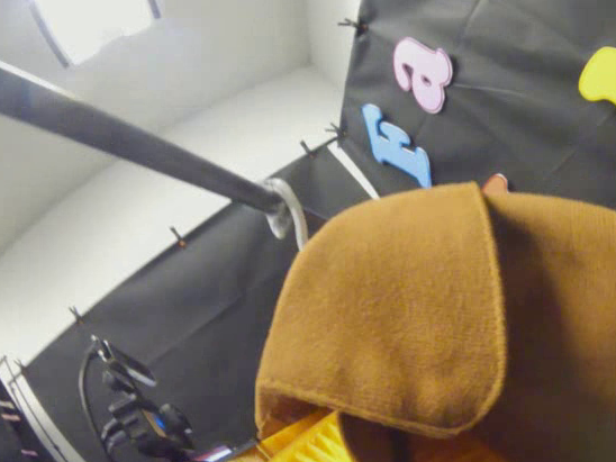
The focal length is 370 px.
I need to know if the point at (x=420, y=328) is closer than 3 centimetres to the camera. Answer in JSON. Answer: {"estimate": false}
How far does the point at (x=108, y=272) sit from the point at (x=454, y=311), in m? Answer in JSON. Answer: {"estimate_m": 2.333}
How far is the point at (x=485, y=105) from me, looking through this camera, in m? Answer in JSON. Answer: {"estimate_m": 0.683}
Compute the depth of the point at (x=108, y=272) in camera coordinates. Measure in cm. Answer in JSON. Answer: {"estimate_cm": 200.4}
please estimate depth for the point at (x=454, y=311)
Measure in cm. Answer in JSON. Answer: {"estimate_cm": 8.0}
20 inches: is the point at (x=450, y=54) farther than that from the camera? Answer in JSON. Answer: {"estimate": true}
